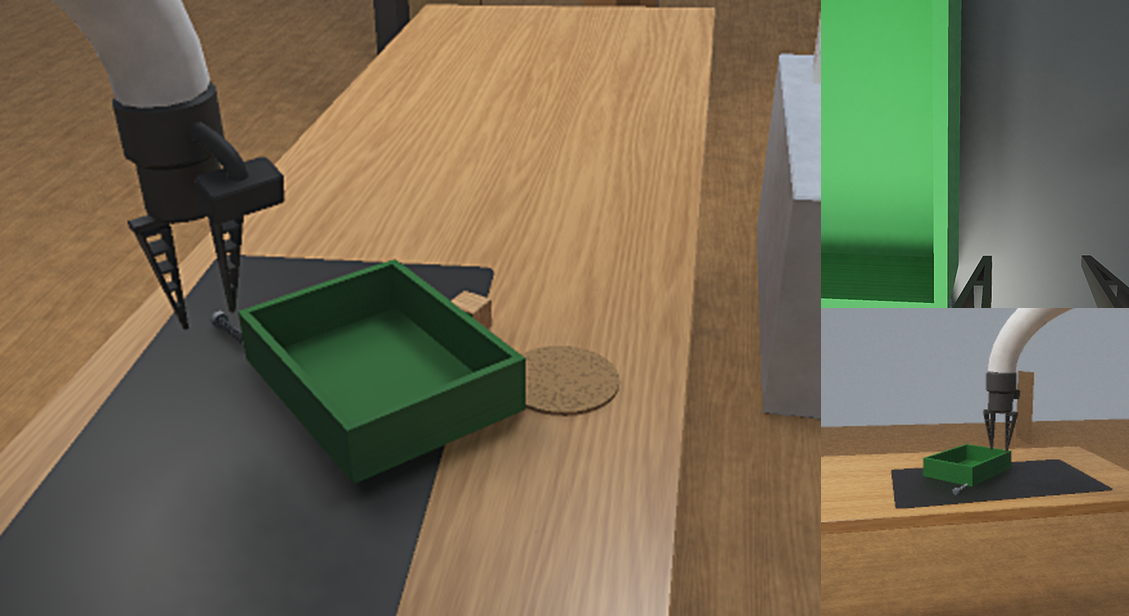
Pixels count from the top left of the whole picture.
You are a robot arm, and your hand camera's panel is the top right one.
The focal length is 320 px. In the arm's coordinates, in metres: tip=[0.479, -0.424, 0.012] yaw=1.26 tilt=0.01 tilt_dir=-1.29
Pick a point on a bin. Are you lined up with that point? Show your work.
Bin: pixel (839, 152)
Spot straight below the gripper: (1021, 192)
Offset right in the picture ~ -0.120 m
Offset up in the picture ~ 0.029 m
Picture right, in the arm's axes = (cos(yaw), sin(yaw)) = (cos(1.26), sin(1.26)) = (0.306, 0.952)
Picture up, in the arm's axes = (-sin(yaw), cos(yaw)) = (-0.952, 0.306)
Move = offset right * picture right + offset up * picture up = -0.120 * (0.306, 0.952) + 0.029 * (-0.952, 0.306) = (-0.064, -0.105) m
New position = tip + move = (0.479, -0.424) + (-0.064, -0.105) = (0.415, -0.529) m
Length of the move = sqrt((-0.064)**2 + (-0.105)**2) = 0.123 m
Lined up (within 0.02 m)? 0.123 >= 0.02, so no
